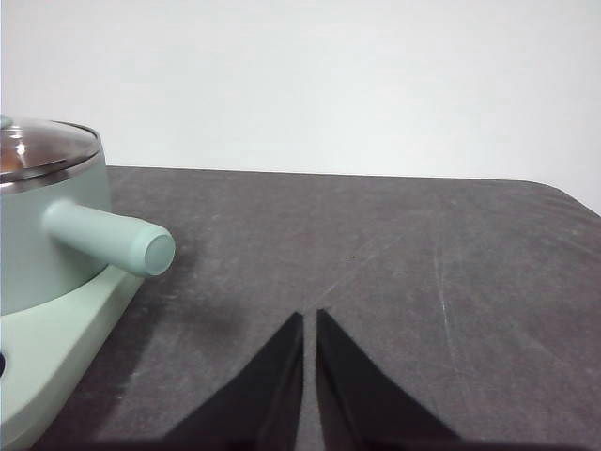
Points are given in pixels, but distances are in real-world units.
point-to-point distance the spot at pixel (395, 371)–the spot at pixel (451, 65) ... 52.0 cm
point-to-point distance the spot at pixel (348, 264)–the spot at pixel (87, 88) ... 52.2 cm
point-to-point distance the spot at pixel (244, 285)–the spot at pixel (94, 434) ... 18.4 cm
